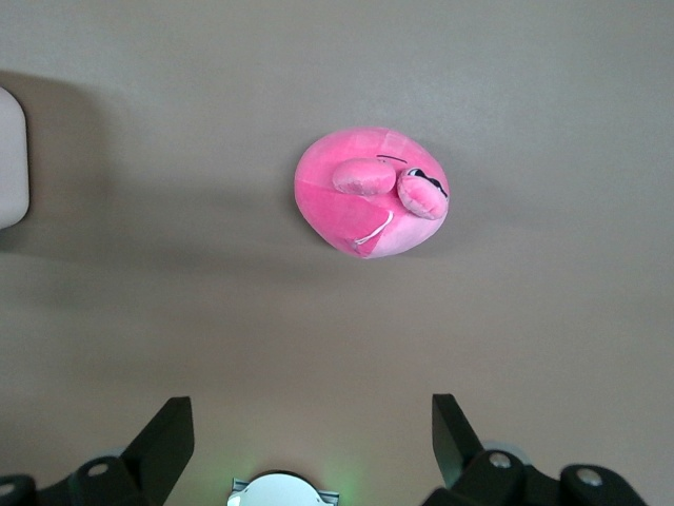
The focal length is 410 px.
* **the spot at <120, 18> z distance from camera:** 52.1 centimeters.
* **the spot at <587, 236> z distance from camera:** 56.7 centimeters.
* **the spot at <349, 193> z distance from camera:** 42.8 centimeters.
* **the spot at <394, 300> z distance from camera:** 60.6 centimeters.
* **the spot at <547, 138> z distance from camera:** 53.6 centimeters.
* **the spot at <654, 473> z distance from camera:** 66.3 centimeters.
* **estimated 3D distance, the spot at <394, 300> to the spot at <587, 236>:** 28.5 centimeters.
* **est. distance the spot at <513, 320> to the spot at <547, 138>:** 26.2 centimeters.
